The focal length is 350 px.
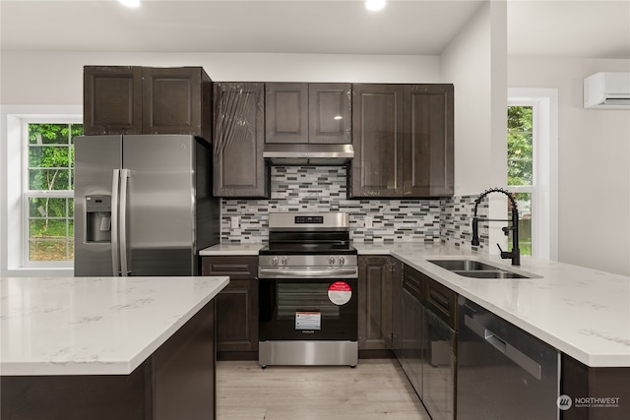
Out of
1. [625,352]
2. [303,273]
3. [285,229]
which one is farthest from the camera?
[285,229]

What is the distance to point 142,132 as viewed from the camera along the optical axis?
9.03 feet

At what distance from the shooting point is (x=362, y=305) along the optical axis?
2.85 m

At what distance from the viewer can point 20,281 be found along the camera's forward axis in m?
1.55

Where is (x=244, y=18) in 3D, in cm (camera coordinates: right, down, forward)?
(-55, -150, 274)

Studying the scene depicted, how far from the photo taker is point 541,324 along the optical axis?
101 cm

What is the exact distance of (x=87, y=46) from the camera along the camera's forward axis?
10.6 ft

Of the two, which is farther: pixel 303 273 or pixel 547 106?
pixel 547 106

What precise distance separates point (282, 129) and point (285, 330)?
1.69m

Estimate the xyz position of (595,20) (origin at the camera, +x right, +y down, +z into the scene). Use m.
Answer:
(2.24, -1.52, 2.80)

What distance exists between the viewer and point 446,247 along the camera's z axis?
314 cm

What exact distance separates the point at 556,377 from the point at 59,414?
1.35m

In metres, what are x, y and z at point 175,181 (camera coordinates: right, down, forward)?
(-1.04, -0.21, 2.63)

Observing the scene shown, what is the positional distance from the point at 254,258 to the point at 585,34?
3409 mm

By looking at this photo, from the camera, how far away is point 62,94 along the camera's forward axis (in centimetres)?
335

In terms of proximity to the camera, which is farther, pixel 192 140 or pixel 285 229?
pixel 285 229

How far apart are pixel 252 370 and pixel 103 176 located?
186 cm

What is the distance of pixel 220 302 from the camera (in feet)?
9.23

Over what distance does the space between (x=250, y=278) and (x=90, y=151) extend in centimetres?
155

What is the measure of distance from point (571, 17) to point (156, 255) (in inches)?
146

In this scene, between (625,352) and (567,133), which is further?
(567,133)

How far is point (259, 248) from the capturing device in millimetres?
2988

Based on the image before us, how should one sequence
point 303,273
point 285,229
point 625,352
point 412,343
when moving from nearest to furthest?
point 625,352, point 412,343, point 303,273, point 285,229
